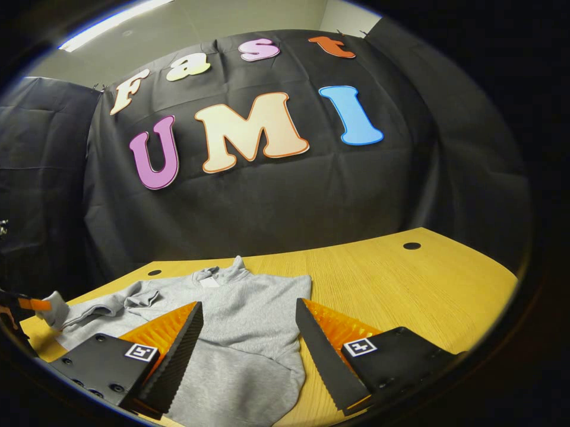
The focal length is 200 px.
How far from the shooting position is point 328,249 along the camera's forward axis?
23.76 inches

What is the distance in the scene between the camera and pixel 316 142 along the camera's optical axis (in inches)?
24.22

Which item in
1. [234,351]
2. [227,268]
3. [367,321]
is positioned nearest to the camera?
[234,351]

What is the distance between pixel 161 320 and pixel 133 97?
1.12 m

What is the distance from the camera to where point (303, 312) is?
0.418ft

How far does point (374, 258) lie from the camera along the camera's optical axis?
472 mm

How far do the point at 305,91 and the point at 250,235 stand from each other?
667 millimetres

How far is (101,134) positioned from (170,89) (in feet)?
1.54

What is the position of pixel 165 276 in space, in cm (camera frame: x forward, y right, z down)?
(49.6, -37.8, 23.7)

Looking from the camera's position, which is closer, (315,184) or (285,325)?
(285,325)

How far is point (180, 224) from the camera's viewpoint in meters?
0.65

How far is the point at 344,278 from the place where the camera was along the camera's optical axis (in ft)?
1.31

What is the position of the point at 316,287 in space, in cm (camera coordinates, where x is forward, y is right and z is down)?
(38.0, 7.5, 18.0)

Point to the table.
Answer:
[414,291]

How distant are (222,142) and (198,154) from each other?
0.352 ft

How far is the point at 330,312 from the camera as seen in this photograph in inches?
4.59

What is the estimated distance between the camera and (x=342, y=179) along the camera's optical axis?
0.63 metres

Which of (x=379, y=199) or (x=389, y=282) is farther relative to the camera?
(x=379, y=199)
